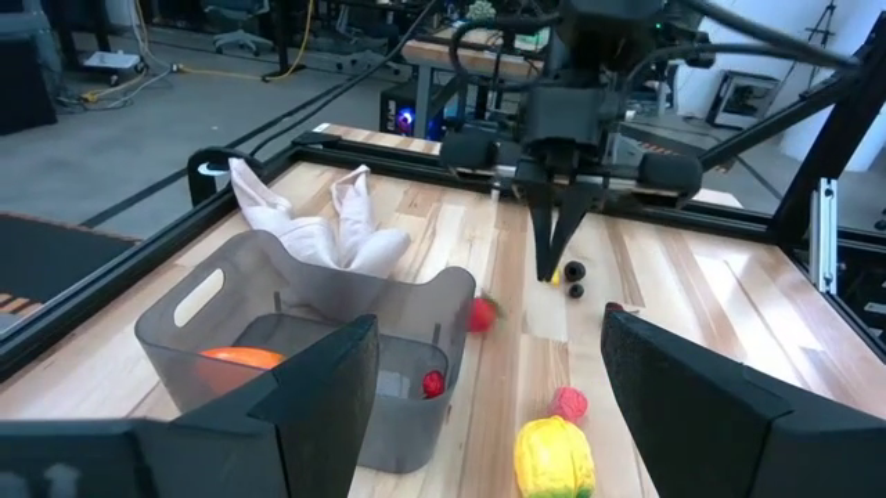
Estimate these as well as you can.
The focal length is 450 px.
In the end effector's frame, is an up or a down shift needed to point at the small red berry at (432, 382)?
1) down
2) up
1)
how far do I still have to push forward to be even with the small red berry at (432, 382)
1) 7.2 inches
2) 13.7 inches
1)
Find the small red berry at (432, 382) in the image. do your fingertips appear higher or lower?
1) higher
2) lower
1)
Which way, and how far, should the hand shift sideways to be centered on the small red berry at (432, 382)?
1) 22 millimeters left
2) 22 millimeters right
1)
